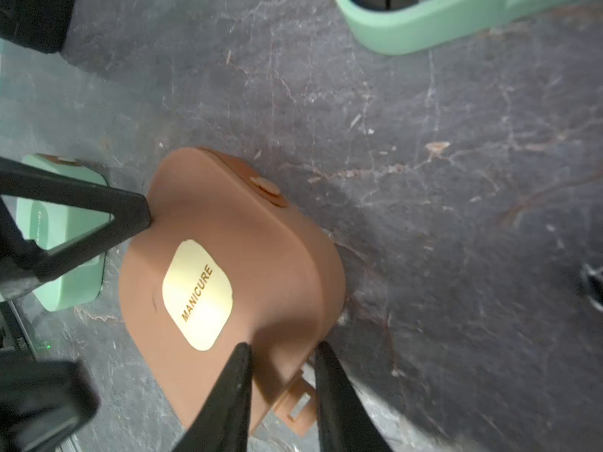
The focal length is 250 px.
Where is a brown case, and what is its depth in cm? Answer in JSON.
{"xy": [227, 223], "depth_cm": 10.7}
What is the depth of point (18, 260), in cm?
12.3
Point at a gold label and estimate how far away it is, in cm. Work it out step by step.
Location: (196, 284)
Edges: (172, 259), (221, 329)
Span in the image = sqrt((221 - 172)**2 + (329 - 259)**2) = 85 px
Actual span ~ 4.1 cm
Distance = focal length * actual span / span in the image = 250 * 4.1 / 85 = 12.1 cm
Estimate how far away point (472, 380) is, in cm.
8.7
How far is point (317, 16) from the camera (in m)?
0.12
